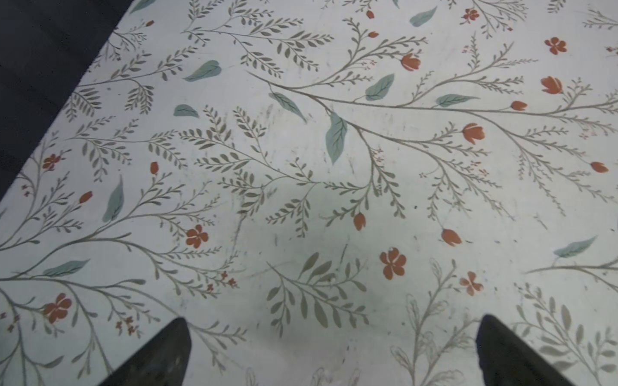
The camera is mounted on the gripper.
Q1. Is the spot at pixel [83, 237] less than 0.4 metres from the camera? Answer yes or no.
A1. yes

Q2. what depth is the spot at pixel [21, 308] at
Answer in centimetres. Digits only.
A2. 20.3

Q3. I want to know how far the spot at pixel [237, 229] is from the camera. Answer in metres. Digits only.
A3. 0.199

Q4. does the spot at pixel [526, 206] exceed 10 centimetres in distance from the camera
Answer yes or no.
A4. yes

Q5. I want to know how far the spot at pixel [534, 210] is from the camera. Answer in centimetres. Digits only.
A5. 17.4

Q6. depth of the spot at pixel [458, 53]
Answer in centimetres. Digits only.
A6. 22.1

